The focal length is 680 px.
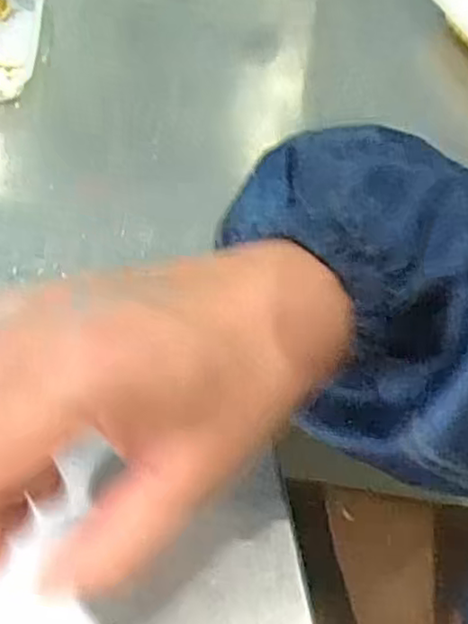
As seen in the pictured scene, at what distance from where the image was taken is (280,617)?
10.55 inches

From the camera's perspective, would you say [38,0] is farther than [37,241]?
Yes

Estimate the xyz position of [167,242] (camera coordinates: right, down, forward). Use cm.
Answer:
(-4.0, -4.2, 41.4)

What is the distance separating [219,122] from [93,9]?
6.91 inches

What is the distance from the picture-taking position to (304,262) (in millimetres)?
219

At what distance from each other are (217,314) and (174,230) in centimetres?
23.3

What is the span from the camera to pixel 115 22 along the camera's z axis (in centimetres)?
61.3

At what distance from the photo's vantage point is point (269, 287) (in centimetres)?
20.8

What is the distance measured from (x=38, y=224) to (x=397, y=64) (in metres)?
0.352

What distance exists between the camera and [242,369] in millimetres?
196

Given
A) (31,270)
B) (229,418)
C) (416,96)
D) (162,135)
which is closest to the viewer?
(229,418)

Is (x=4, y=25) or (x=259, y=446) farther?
(x=4, y=25)

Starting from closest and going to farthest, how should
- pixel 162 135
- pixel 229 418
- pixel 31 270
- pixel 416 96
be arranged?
pixel 229 418, pixel 31 270, pixel 162 135, pixel 416 96

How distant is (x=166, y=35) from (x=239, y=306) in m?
0.482

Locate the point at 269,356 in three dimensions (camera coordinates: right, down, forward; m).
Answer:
(0.010, 0.013, 0.199)

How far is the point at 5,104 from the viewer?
0.512 meters

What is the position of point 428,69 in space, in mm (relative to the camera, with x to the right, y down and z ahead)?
(167, -208, 596)

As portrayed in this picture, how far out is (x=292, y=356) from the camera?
0.203 meters

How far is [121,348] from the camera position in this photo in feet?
0.595

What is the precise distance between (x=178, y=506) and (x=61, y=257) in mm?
243

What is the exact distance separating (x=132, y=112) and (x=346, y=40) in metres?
0.201

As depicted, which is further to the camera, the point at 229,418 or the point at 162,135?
the point at 162,135

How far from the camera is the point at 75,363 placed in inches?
7.05
